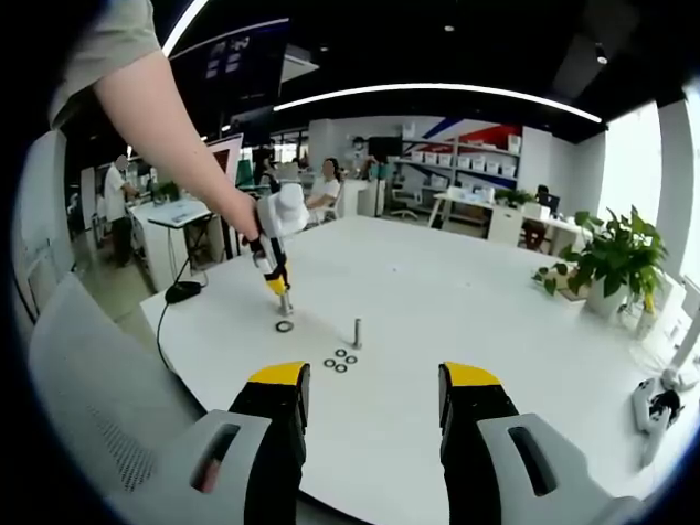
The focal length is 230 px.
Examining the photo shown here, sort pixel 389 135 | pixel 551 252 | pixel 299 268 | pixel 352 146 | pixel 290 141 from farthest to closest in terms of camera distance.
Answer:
pixel 290 141 → pixel 352 146 → pixel 389 135 → pixel 551 252 → pixel 299 268

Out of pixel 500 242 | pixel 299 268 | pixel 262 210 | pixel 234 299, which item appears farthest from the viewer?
pixel 500 242

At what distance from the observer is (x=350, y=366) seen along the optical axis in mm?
335

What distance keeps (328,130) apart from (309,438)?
253.03 inches

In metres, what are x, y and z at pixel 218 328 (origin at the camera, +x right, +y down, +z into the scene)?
(-0.261, 0.128, 0.395)

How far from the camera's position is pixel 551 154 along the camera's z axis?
3.065 metres

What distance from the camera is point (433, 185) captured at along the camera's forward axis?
467.7cm

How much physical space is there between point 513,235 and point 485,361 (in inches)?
104.34

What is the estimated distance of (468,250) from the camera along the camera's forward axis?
2.772 ft

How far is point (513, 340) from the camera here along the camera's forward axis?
1.196 feet

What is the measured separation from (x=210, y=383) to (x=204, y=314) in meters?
0.198

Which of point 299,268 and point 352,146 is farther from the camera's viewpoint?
point 352,146

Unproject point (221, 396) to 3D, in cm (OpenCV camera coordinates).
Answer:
(-18.7, 18.9, 25.6)

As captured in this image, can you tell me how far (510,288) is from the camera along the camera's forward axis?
1.851 ft

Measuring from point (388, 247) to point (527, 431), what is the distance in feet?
2.662

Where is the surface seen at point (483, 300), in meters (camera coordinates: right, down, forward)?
(0.329, 0.095, 0.510)

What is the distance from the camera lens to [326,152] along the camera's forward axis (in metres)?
5.634

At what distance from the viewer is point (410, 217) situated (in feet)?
14.385

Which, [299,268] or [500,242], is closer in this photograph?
[299,268]

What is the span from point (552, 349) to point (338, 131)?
246.31 inches

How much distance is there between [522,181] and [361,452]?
517.9cm

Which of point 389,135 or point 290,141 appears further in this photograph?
point 290,141

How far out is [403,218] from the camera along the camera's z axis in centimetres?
431.0
